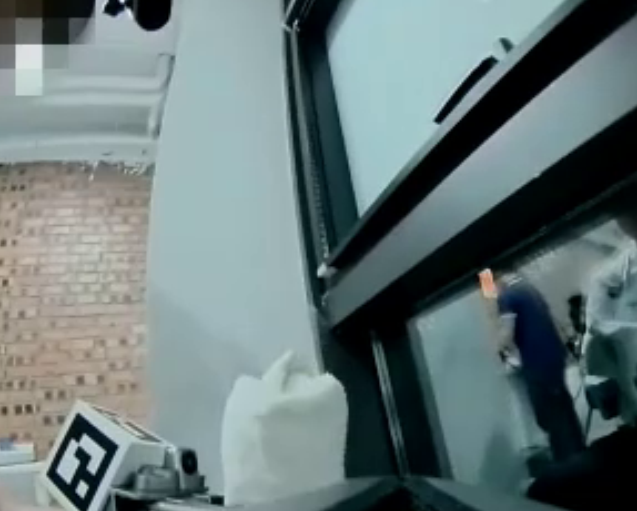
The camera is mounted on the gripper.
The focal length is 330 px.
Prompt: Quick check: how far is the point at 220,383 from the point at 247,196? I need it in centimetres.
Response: About 34.9 centimetres apart.

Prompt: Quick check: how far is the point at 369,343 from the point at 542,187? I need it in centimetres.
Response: About 43.9 centimetres apart.

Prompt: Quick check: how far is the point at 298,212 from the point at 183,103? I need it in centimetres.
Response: About 36.5 centimetres apart.

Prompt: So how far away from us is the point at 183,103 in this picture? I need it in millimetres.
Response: 727 millimetres or so.

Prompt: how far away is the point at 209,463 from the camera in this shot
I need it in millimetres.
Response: Looks like 441 millimetres.

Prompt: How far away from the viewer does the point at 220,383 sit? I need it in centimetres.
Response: About 50.2 centimetres from the camera.

